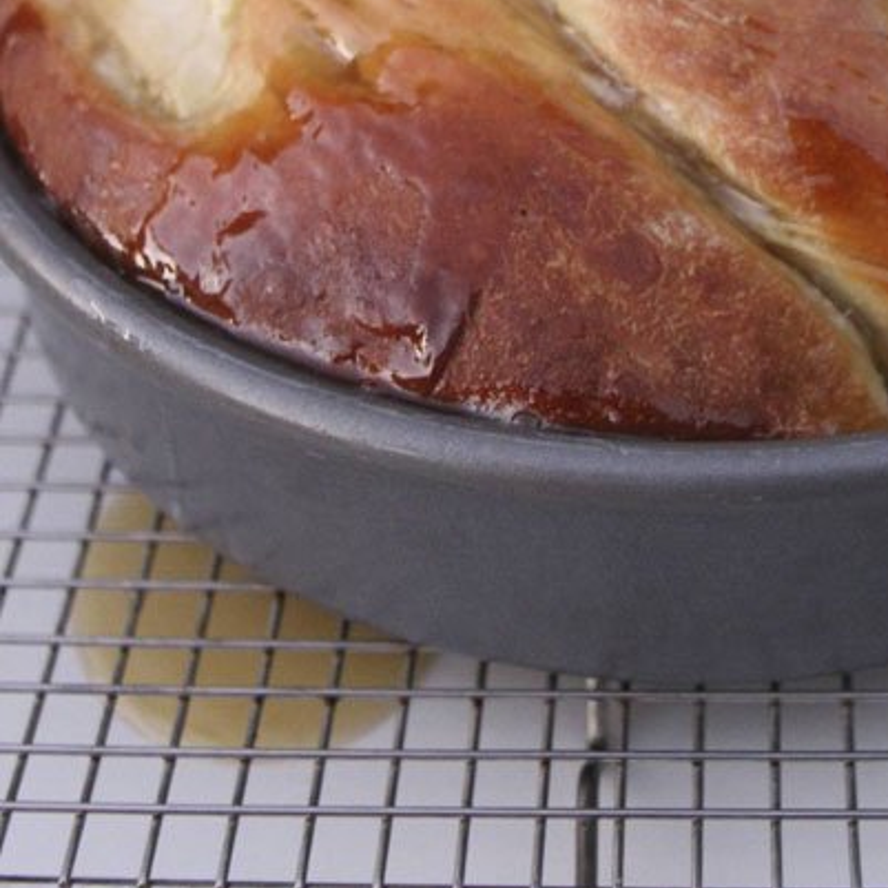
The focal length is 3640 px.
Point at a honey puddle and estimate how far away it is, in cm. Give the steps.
Position in the image: (220, 661)
Opposite edges: (78, 581), (393, 714)
Span in pixels = √((393 − 78)² + (714 − 581)²) = 342 px
Real span ≈ 5.4 cm
Distance = focal length × real span ÷ span in pixels = 3640 × 5.4 ÷ 342 = 57.5 cm
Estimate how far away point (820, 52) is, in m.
0.55
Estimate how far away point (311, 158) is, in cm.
54.9
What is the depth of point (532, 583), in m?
0.54
